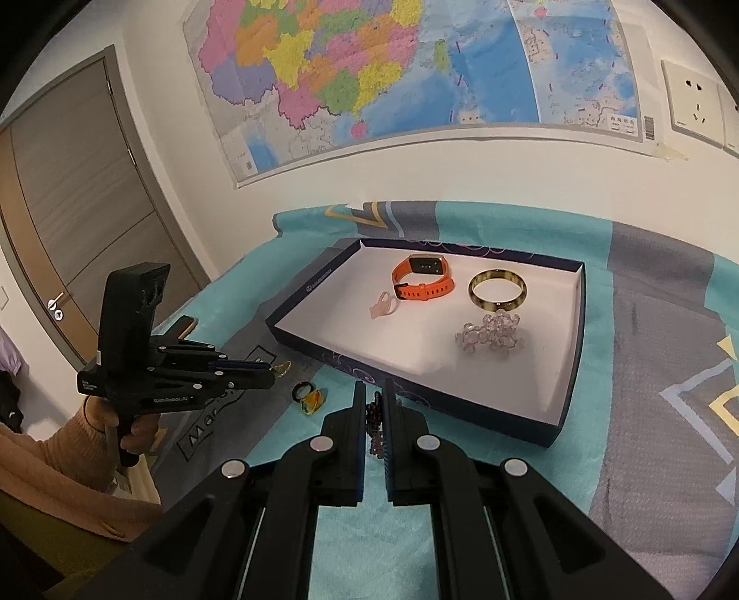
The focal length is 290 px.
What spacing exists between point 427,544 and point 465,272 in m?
0.273

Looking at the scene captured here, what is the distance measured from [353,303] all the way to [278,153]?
1.434 ft

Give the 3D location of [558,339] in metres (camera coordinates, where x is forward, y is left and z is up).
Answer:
(0.206, -0.161, -0.018)

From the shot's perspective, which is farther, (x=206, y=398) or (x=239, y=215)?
(x=239, y=215)

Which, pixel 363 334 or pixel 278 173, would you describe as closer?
pixel 363 334

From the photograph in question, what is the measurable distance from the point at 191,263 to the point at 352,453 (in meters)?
1.572

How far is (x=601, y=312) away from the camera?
0.205m

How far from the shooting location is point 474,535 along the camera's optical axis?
0.132 ft

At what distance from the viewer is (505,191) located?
0.320m

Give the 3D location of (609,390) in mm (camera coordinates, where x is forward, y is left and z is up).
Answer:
(154, -182, -55)

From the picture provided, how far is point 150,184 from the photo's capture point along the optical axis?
96.3 cm

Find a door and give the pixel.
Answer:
(69, 208)

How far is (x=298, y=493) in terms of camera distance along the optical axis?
53 millimetres

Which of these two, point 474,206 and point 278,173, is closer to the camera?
point 474,206

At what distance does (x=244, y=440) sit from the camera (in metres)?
0.225

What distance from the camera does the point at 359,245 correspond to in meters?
0.395

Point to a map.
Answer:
[370, 69]

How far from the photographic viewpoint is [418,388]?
0.189m

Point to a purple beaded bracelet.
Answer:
(375, 427)

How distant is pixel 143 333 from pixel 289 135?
482 mm
